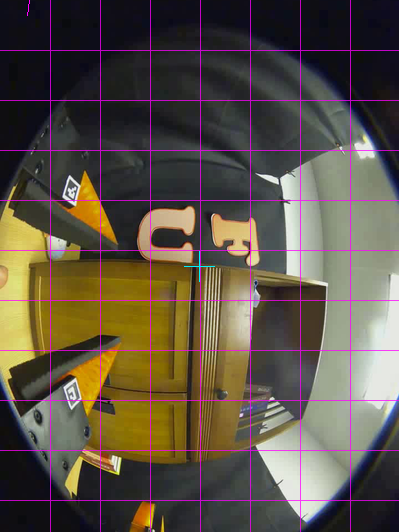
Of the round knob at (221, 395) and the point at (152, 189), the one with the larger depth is the point at (152, 189).
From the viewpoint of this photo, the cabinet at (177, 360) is 33 cm away.
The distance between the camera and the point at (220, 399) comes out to 32 cm.
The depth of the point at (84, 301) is 30 cm.
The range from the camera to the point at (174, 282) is 35 cm.
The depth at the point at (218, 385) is 33 cm.
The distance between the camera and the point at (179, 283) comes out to 35 cm.
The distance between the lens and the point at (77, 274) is 30 cm.
